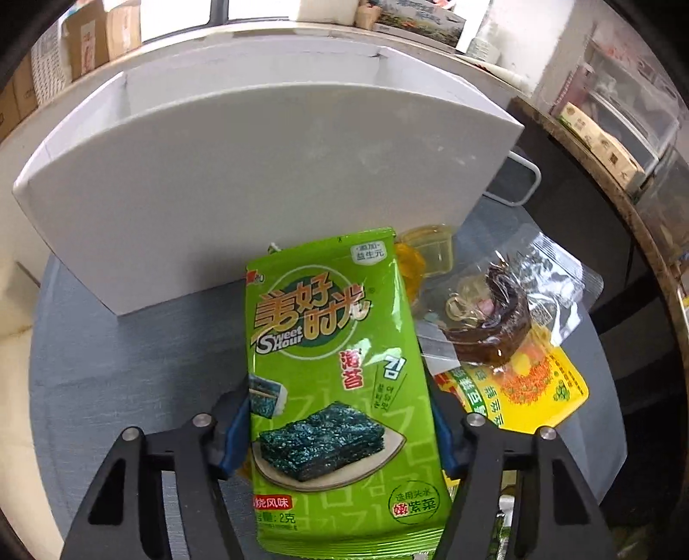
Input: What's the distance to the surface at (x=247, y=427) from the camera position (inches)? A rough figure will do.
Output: 3 in
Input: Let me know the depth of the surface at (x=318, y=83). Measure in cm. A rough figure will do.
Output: 7 cm
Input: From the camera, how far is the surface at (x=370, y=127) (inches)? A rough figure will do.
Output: 4 in
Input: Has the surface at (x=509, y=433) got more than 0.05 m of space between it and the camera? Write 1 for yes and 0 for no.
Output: 1
